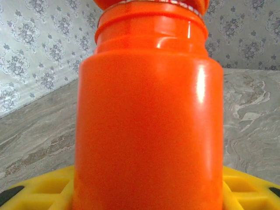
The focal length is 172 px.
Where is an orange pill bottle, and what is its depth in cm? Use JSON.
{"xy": [144, 118], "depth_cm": 4.6}
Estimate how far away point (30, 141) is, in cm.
31.0
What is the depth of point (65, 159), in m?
0.26
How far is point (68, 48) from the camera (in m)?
0.54
